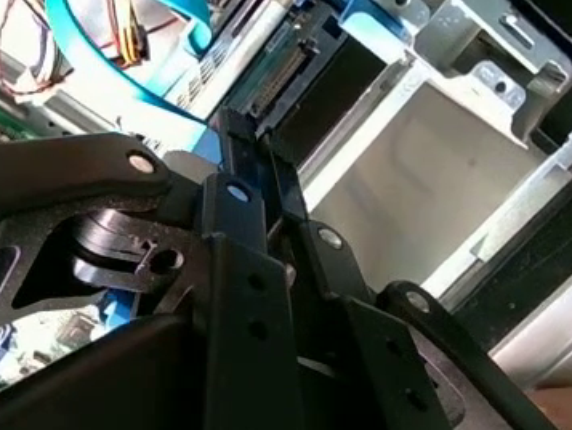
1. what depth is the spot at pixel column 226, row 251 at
0.097 m
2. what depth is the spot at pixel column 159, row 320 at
0.090 m
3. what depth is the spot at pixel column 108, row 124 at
0.307 m
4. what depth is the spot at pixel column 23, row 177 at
0.089 m
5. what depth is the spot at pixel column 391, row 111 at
0.173 m
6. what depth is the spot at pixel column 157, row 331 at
0.087 m
